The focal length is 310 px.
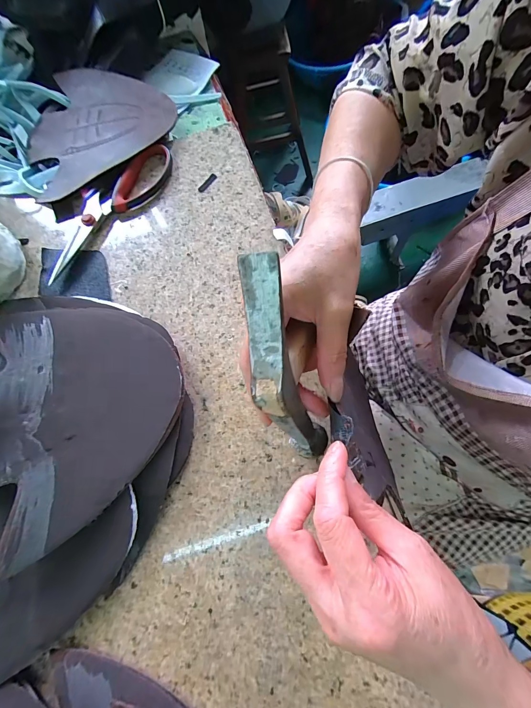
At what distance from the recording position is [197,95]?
1.295ft

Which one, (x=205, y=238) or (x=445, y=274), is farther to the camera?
(x=205, y=238)

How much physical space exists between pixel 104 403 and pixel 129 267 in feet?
0.480

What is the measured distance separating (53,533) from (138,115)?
425 millimetres

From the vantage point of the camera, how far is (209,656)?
0.692ft

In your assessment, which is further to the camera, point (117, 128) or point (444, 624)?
point (117, 128)

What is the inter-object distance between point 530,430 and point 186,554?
270 millimetres

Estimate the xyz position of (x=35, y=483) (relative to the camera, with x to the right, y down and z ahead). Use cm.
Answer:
(-16.3, 9.1, 21.6)

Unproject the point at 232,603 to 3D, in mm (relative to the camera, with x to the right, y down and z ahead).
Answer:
(-23, 178, 219)

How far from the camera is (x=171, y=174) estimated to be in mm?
339

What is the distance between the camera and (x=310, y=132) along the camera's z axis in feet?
4.400

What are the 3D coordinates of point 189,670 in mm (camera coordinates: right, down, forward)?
(-52, 217, 210)

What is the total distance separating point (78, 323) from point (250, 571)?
0.241 metres

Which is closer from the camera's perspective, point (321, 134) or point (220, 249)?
point (220, 249)

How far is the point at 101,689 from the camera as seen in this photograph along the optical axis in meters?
0.202

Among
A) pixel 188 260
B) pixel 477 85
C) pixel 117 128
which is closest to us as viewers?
pixel 477 85

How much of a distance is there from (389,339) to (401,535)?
0.879 ft

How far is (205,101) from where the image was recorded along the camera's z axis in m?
0.394

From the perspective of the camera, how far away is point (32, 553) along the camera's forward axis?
0.205 metres

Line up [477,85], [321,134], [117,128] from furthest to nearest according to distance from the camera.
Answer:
[321,134] > [117,128] > [477,85]

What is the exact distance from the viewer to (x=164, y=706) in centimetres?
20.0

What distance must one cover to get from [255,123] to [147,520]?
4.102ft

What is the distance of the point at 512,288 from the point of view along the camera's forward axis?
0.656ft
